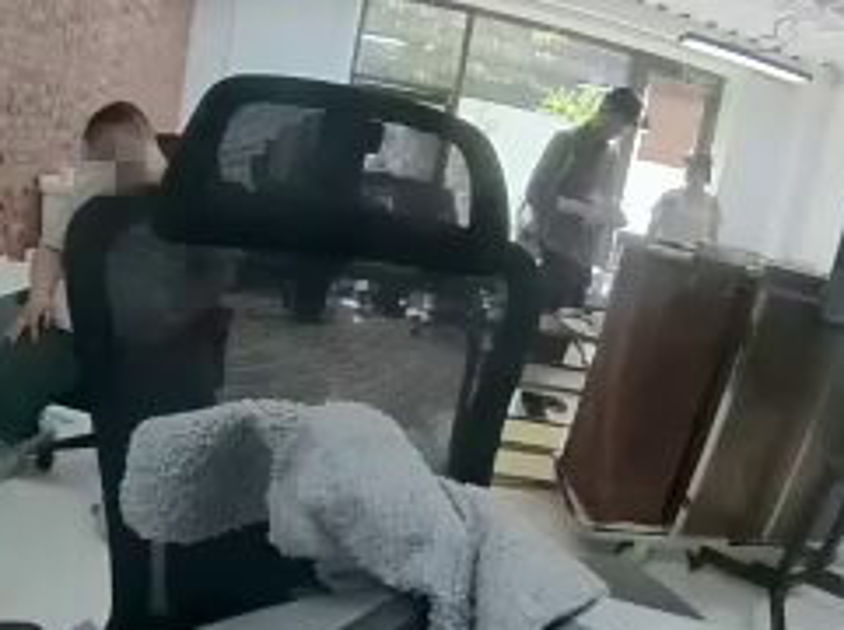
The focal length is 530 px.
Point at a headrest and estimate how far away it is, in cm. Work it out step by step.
Pixel: (313, 169)
Opposite edges: (175, 153), (502, 189)
Size in pixels = √((502 − 175)² + (189 − 153)²) = 329 px
True size ≈ 29.8 cm
Depth = focal length × true size ÷ size in pixels = 530 × 29.8 ÷ 329 = 48.0 cm
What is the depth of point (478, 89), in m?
3.81
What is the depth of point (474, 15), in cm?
364.4
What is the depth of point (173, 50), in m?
3.30
